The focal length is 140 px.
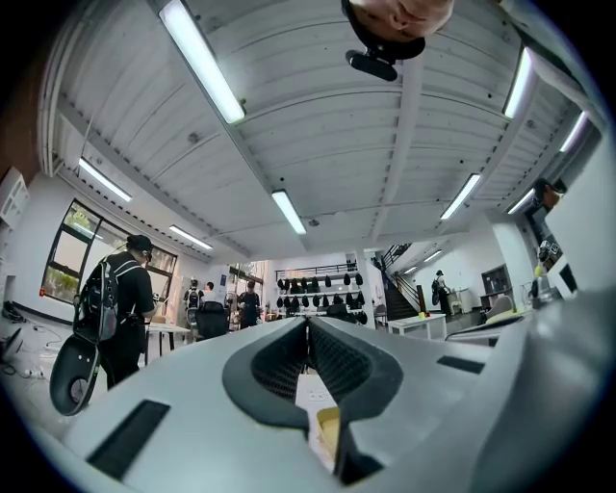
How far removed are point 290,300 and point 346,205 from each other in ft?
8.37

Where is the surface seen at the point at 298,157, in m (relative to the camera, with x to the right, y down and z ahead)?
(-0.133, -1.237, 1.833)

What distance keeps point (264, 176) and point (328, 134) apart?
1.10 meters

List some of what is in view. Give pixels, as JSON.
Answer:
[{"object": "container", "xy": [329, 432]}]

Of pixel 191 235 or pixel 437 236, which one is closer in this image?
pixel 191 235

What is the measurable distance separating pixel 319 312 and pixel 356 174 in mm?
2867

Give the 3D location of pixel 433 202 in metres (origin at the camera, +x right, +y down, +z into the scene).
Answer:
(2.803, -0.979, 2.593)

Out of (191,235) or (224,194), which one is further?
(191,235)

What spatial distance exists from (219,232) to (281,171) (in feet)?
8.62

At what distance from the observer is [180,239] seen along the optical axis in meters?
3.79

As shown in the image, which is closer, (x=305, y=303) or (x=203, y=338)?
(x=203, y=338)

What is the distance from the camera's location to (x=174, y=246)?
12.415ft

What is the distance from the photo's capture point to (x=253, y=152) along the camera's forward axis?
1702mm

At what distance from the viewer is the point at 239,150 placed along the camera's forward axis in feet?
4.57

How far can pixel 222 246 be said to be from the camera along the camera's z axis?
419.1 centimetres

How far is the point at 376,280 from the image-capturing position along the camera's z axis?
545.6 cm

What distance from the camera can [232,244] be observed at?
409.1 centimetres

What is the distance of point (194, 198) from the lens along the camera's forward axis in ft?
7.69
